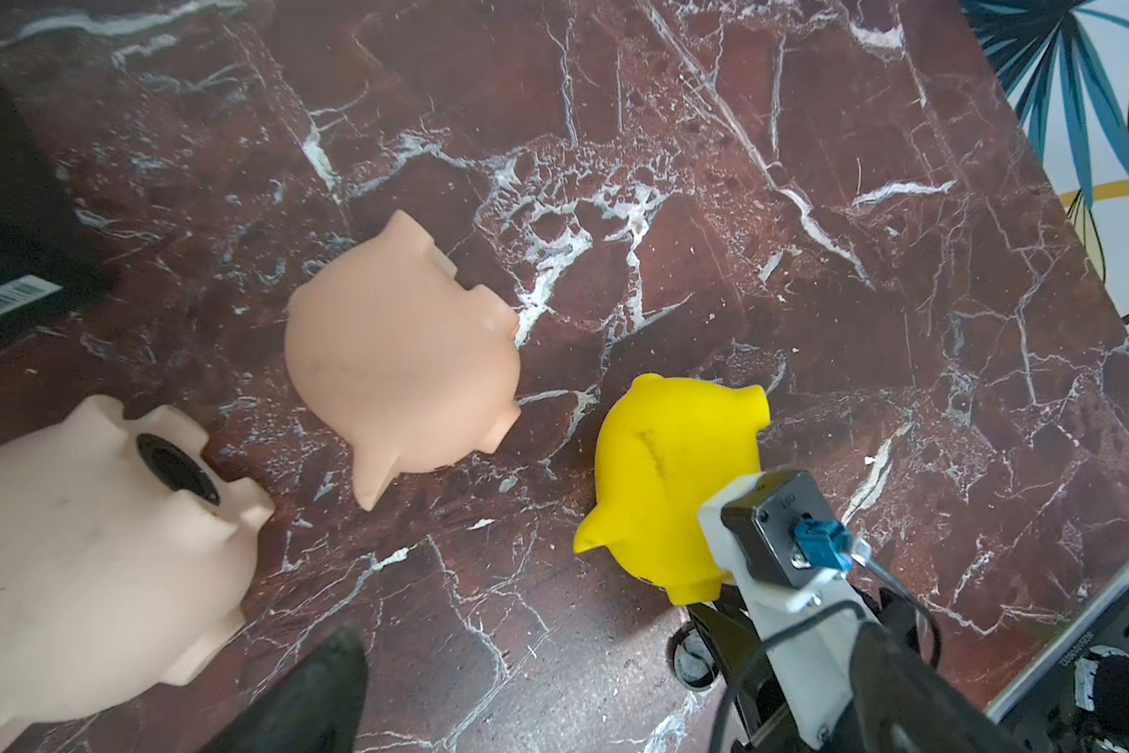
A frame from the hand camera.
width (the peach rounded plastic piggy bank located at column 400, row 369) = 4 inches
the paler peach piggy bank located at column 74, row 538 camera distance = 7 inches
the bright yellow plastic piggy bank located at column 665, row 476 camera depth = 10 inches
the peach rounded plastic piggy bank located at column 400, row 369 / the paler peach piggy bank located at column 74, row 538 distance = 5 inches
